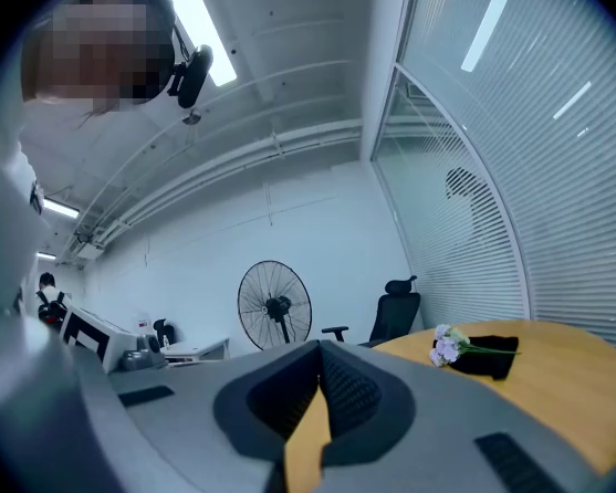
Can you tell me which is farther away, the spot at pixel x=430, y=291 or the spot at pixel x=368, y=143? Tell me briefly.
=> Looks like the spot at pixel x=368, y=143.
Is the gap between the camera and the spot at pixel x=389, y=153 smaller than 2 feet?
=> no
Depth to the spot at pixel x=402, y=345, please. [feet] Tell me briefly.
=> About 2.1 feet.
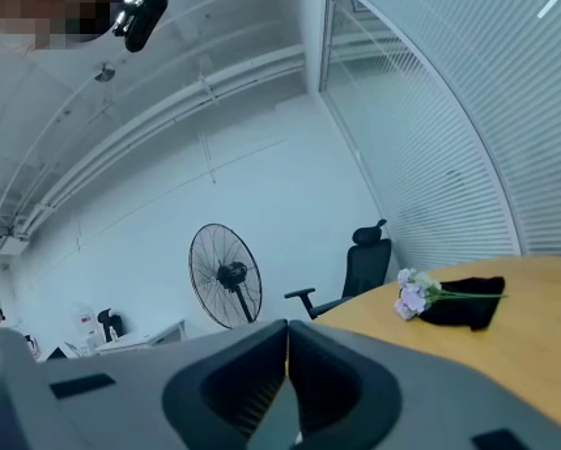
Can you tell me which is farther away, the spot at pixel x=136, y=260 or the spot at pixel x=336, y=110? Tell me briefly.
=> Looks like the spot at pixel x=136, y=260.
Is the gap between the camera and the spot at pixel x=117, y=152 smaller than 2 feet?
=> no
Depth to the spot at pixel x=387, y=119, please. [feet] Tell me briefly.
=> About 3.2 feet.
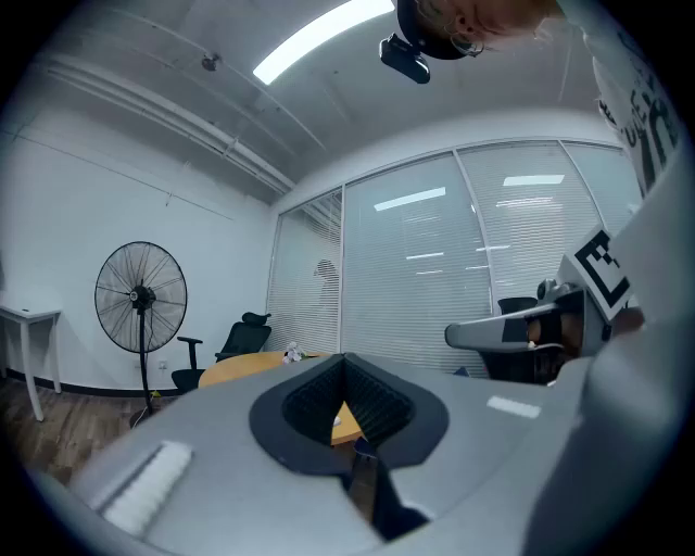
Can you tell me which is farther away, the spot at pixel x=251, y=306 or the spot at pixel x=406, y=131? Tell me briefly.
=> Looks like the spot at pixel x=251, y=306.
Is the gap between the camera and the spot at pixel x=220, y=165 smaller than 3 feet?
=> no
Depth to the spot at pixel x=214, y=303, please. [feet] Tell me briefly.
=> About 5.2 feet.
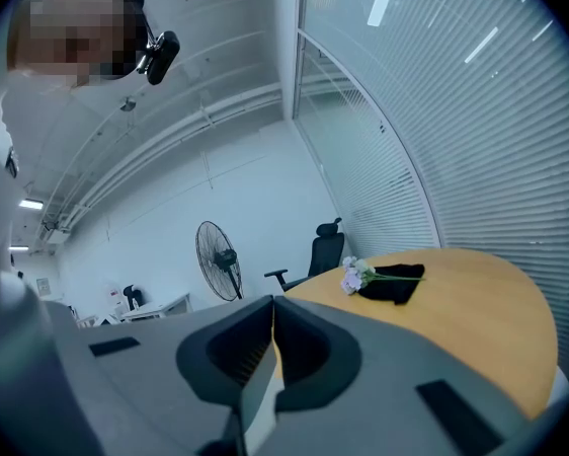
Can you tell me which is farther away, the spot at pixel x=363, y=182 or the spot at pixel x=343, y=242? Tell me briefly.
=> Looks like the spot at pixel x=343, y=242.
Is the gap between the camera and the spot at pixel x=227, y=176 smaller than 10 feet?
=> yes
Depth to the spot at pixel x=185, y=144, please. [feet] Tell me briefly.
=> About 6.5 feet.
